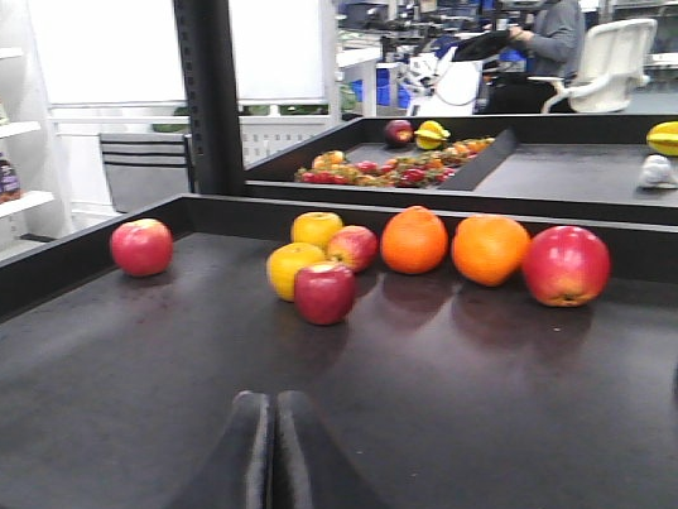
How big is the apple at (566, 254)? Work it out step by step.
True span ≈ 9.6 cm
Endpoints: (566, 226), (566, 306)
Apparent span = 306 - 226 = 80 px
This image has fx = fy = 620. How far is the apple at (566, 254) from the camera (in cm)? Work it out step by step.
Distance from the camera = focal length × true span / apparent span = 620 × 9.6 / 80 = 74.4 cm
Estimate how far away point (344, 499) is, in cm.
8.3
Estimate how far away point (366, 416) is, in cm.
59.7
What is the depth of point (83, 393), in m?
0.667
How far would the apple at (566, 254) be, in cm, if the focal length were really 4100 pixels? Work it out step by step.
Distance from the camera = focal length × true span / apparent span = 4100 × 9.6 / 80 = 492.0 cm
